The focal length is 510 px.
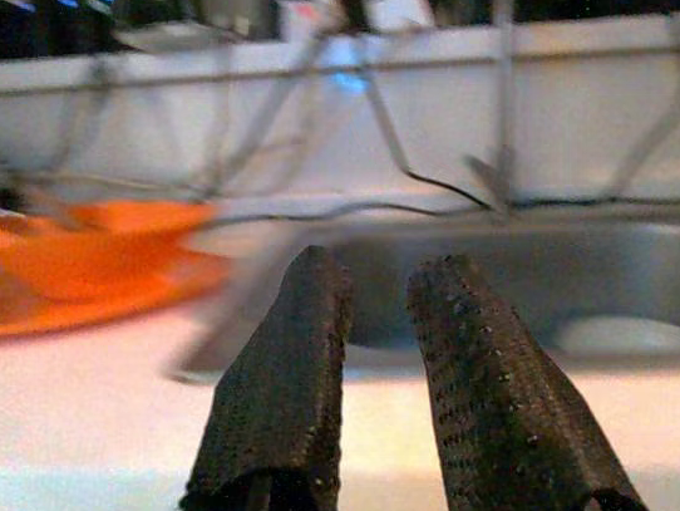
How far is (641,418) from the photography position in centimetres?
18.7

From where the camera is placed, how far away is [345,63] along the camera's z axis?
0.620 metres

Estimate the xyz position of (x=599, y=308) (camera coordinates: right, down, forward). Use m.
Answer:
(0.312, 0.063, 0.594)

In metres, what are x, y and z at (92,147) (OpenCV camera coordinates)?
(-0.347, -0.151, 0.697)

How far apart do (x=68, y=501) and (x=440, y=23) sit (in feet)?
2.189

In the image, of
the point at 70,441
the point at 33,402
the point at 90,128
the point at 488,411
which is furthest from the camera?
the point at 90,128

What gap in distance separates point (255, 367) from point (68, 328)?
1.041 ft

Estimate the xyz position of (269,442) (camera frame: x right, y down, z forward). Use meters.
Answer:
(-0.008, 0.022, 0.058)

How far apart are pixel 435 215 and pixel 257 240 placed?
9.42 inches

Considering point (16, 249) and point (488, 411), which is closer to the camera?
point (488, 411)

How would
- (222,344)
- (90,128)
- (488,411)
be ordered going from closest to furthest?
(488,411), (222,344), (90,128)

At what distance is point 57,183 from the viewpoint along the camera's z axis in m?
0.707

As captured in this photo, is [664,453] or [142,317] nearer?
[664,453]

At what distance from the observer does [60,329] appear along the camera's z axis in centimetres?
33.3

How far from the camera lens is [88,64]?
66.1 cm

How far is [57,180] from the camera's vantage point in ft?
2.317

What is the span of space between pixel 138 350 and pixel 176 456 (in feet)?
0.365

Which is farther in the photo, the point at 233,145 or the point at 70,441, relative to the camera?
the point at 233,145

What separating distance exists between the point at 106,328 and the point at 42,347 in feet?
0.123

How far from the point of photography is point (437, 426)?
0.084 metres

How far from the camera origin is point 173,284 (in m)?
0.371

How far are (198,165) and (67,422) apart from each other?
501 millimetres

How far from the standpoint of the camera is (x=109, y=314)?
0.338m
